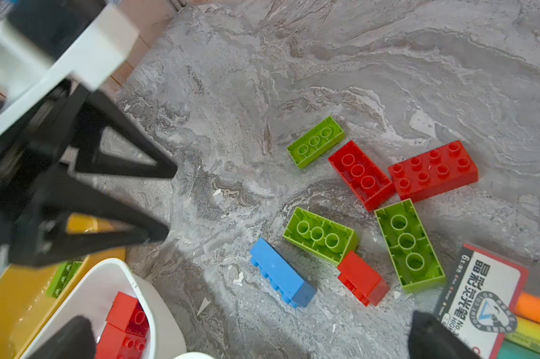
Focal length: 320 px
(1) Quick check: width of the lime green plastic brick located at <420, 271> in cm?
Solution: Roughly 3.2 centimetres
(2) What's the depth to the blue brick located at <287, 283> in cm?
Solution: Roughly 28.6 centimetres
